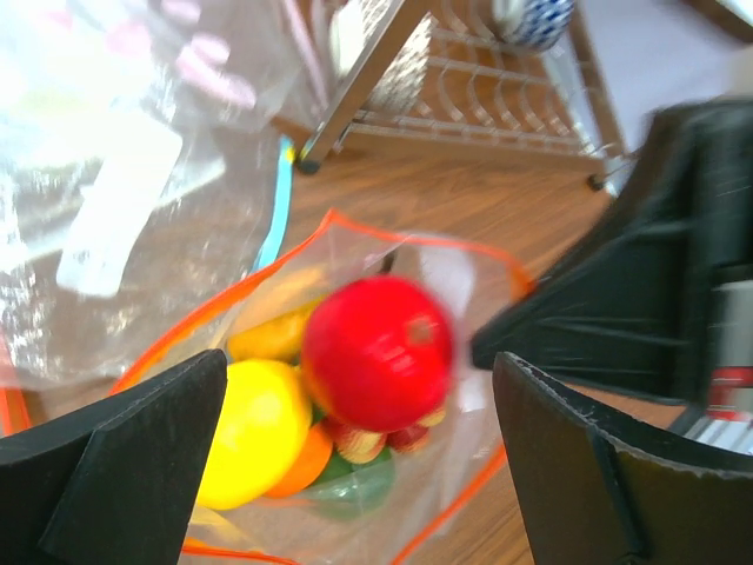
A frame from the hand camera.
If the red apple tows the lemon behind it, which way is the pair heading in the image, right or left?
Right.
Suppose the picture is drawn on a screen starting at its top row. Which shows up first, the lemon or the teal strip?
The teal strip.
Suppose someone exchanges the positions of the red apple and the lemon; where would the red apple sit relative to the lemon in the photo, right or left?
Left.
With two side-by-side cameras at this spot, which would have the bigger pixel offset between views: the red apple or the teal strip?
The red apple.
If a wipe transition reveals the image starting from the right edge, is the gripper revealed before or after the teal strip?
Before.
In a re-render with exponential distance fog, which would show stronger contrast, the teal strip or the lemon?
The lemon.
